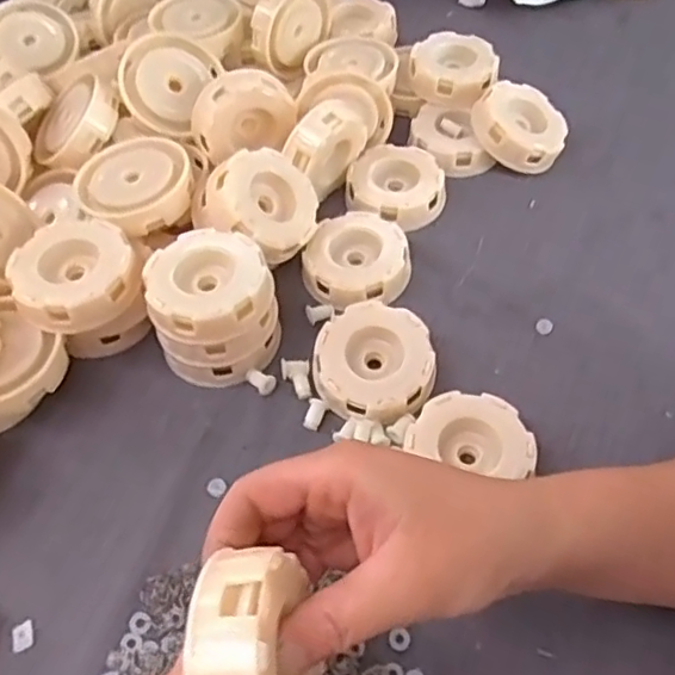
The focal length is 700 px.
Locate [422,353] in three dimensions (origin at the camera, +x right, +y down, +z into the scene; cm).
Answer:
(4.7, 0.8, 37.8)

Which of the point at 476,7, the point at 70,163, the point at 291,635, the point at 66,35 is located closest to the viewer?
the point at 291,635

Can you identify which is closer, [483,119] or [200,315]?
[200,315]

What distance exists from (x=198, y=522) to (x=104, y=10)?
1.339ft

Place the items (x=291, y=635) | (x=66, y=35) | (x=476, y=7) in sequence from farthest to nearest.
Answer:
1. (x=476, y=7)
2. (x=66, y=35)
3. (x=291, y=635)

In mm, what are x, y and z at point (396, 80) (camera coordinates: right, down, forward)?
(44, -189, 509)

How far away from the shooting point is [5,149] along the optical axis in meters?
0.431

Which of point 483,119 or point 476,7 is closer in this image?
point 483,119

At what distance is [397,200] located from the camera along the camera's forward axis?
17.77 inches

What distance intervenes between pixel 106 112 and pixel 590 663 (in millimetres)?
407

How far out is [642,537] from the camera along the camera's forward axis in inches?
9.81

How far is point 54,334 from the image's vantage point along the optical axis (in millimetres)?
379

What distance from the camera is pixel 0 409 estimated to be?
366 mm

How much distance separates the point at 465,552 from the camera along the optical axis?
23.1cm

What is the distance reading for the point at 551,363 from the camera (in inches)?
15.48

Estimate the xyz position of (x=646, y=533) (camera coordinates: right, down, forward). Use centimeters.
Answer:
(11.2, 7.0, 24.9)

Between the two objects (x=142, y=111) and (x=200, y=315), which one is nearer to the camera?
(x=200, y=315)

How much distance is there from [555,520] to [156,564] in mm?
194

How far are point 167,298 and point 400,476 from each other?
0.578ft

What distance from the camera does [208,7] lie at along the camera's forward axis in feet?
1.706

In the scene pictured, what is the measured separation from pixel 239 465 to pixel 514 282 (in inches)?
7.82

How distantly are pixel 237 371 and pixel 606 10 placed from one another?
47.9 centimetres

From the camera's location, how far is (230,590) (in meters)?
0.203
